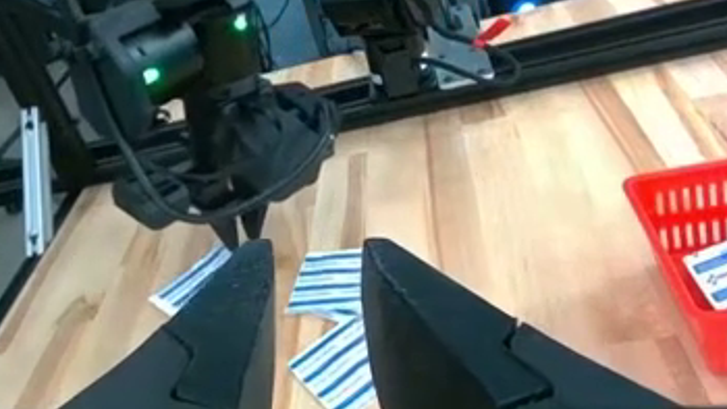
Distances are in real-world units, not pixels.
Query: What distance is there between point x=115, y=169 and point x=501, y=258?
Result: 0.438 m
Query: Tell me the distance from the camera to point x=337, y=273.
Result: 0.506 m
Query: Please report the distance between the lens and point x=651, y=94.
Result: 0.592 m
